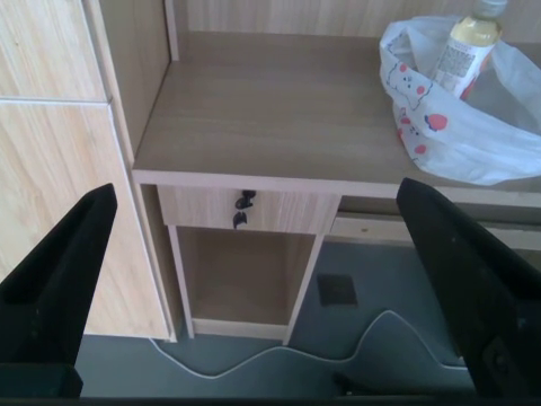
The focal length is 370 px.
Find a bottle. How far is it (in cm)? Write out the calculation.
Pixel: (475, 35)
Edges: (452, 31), (490, 53)
Apparent size = sqrt((490 - 452)**2 + (53 - 31)**2) = 44 px
Actual size ~ 6.5 cm
Depth = focal length * actual size / apparent size = 370 * 6.5 / 44 = 54.7 cm
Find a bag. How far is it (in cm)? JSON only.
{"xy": [487, 140], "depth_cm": 48.8}
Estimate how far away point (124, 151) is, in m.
0.525
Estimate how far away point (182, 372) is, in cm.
101.8
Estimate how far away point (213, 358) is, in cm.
104.1
